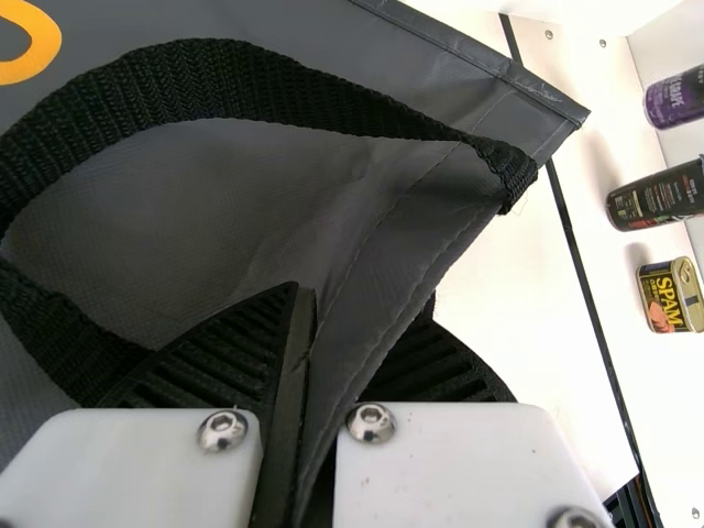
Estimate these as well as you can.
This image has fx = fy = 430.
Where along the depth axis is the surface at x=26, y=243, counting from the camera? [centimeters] Approximately 18.9 centimeters
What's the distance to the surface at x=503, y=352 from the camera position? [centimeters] Approximately 44.7 centimeters
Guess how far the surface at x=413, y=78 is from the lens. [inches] Approximately 11.7 inches
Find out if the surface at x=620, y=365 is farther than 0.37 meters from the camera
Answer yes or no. Yes
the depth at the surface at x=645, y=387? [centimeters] Approximately 55.2 centimeters
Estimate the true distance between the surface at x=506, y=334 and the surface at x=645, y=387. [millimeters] Approximately 254 millimeters
